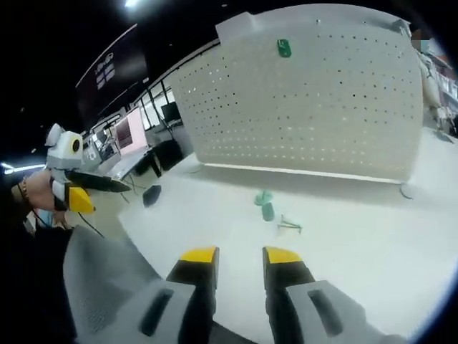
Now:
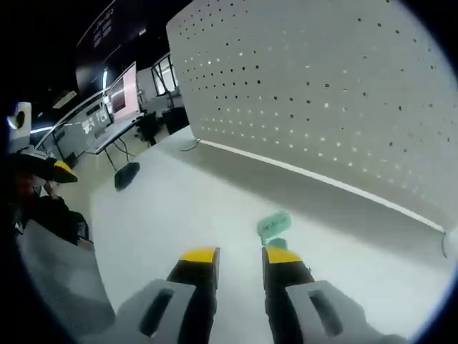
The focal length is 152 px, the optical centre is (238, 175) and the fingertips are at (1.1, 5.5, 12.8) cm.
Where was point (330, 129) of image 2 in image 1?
[307, 136]
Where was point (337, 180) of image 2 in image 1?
[317, 171]
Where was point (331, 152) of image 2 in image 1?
[309, 153]
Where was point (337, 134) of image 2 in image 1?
[312, 140]
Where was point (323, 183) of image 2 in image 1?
[308, 175]
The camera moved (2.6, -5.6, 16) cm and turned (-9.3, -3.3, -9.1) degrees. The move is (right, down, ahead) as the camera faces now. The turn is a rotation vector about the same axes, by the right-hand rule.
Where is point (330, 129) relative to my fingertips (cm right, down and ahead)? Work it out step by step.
In image 1: (307, 136)
Lens distortion: too large to triangulate
Depth by eye ≈ 17.6 cm
Right of the camera ≈ 12.7 cm
Down from the camera ≈ -6.5 cm
From the fingertips = (right, down, depth) − fingertips = (12.7, -6.5, 17.6) − (1.1, 5.5, 12.8) = (11.6, -12.0, 4.8) cm
Is that point where the fingertips would close? no
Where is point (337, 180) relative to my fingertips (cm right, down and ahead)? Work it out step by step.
In image 1: (317, 171)
Lens distortion: too large to triangulate
Depth by eye ≈ 21.1 cm
Right of the camera ≈ 16.2 cm
Down from the camera ≈ 0.7 cm
From the fingertips = (right, down, depth) − fingertips = (16.2, 0.7, 21.1) − (1.1, 5.5, 12.8) = (15.1, -4.8, 8.3) cm
Is that point where the fingertips would close? no
